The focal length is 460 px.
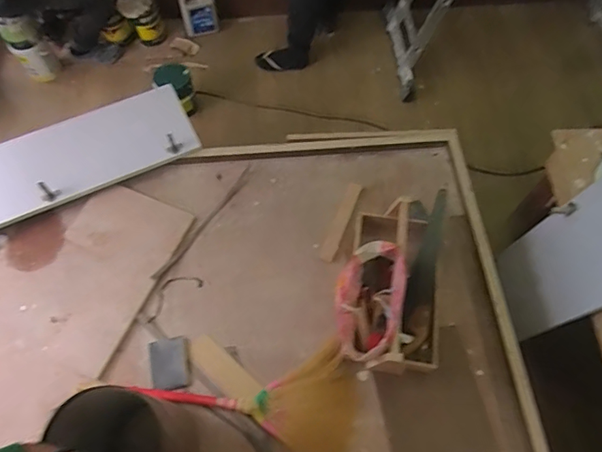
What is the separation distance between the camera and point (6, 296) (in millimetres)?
1499

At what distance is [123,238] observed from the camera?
1596 mm

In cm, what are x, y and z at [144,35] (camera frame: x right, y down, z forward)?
(-75.2, -91.5, 223.0)

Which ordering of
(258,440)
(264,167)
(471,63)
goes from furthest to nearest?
(471,63) → (264,167) → (258,440)

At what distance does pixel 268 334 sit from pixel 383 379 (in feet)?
1.220

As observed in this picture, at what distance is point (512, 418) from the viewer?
1325 millimetres

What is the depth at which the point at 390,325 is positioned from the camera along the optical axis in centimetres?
124.7

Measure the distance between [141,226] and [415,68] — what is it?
1.434 meters

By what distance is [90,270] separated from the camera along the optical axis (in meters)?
1.542

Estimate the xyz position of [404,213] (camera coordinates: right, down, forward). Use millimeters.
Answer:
(316, -39, 1414)

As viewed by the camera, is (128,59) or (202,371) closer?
(202,371)

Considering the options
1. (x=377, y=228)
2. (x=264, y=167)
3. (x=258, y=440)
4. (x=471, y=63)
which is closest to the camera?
(x=258, y=440)

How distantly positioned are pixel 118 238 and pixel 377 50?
1.527m

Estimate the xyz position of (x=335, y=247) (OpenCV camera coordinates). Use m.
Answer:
(0.117, 0.073, 1.554)

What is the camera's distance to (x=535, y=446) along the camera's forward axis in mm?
1275

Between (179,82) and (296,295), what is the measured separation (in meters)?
1.108

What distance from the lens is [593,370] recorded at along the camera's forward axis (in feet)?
5.619

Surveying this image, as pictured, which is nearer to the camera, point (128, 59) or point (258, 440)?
point (258, 440)

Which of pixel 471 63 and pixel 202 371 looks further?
pixel 471 63

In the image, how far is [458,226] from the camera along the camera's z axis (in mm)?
1551

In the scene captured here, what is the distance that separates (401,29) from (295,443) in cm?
190.6

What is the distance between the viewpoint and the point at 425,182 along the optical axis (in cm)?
166.7

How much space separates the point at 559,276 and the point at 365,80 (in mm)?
1298
